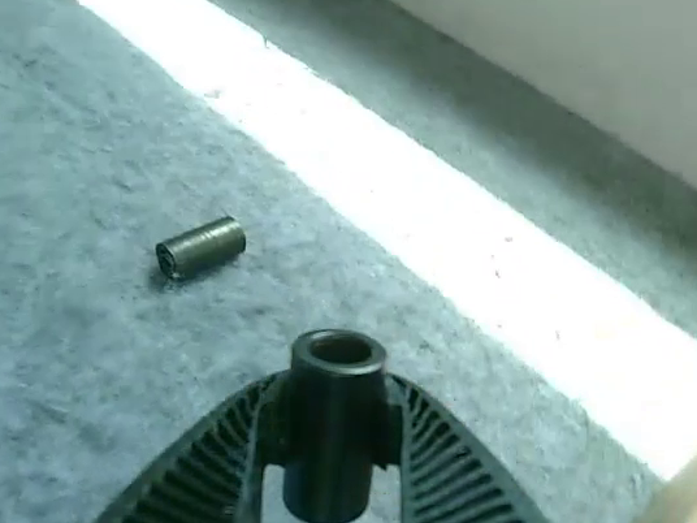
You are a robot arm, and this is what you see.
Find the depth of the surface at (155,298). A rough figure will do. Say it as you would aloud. twenty-four centimetres
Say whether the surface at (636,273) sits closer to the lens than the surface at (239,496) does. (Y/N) N
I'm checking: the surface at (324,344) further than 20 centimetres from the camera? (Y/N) N
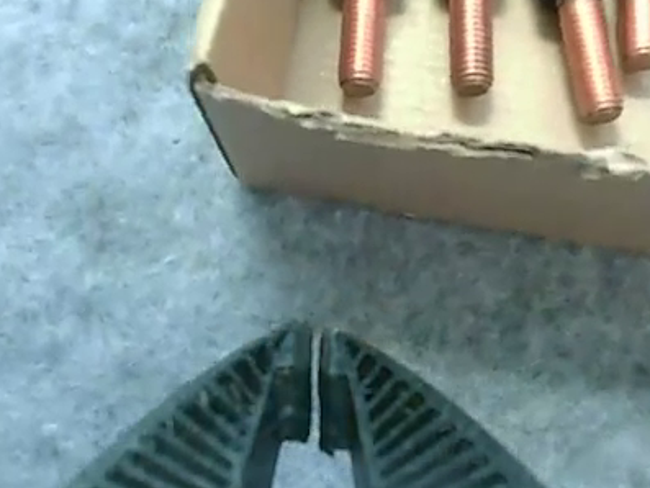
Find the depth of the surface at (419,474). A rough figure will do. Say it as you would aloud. ten centimetres
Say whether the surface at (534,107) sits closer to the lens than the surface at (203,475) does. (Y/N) N
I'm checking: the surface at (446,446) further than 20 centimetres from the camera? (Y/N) N
